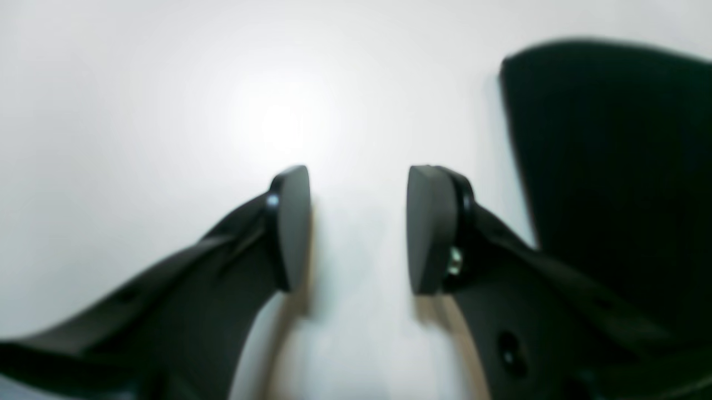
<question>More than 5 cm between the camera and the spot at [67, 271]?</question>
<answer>yes</answer>
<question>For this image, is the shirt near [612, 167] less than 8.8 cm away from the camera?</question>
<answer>no</answer>
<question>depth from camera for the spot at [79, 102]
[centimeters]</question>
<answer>approximately 14.6 cm</answer>
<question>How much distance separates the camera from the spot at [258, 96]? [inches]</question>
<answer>approximately 6.0 in</answer>
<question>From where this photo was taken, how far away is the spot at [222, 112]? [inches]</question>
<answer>approximately 5.9 in</answer>
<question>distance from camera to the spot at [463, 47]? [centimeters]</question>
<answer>approximately 16.3 cm</answer>
